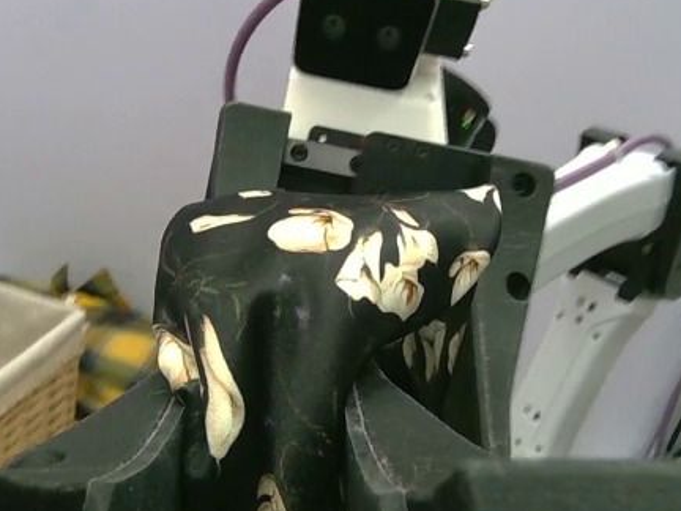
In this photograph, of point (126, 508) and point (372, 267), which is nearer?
point (126, 508)

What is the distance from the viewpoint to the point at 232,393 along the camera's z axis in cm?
9.3

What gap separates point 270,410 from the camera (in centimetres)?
9.5

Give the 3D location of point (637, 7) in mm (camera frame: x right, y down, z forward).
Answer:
(327, -274, 697)

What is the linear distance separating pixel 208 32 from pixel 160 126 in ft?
0.468

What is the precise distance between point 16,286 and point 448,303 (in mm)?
894

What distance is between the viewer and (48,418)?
0.569m

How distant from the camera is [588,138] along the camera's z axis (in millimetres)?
476

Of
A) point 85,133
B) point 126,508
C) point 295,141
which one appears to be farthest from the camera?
point 85,133

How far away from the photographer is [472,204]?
13.4 cm

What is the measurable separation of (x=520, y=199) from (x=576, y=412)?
1.260 feet

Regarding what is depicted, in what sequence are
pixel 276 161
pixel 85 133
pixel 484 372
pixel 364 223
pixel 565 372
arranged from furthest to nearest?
pixel 85 133, pixel 565 372, pixel 276 161, pixel 484 372, pixel 364 223

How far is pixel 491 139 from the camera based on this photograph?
314mm

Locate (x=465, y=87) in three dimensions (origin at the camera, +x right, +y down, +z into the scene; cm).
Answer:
(5.4, -7.2, 27.0)

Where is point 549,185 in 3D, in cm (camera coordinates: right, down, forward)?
(6.4, -2.2, 19.3)

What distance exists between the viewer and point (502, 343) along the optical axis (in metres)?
0.168

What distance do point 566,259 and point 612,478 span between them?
1.283ft

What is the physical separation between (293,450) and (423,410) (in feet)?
0.067

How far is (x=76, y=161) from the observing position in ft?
2.814

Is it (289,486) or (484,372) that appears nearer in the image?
(289,486)

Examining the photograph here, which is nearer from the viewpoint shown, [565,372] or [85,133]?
[565,372]

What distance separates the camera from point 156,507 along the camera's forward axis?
0.076 m

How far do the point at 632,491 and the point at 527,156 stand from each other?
2.537 feet
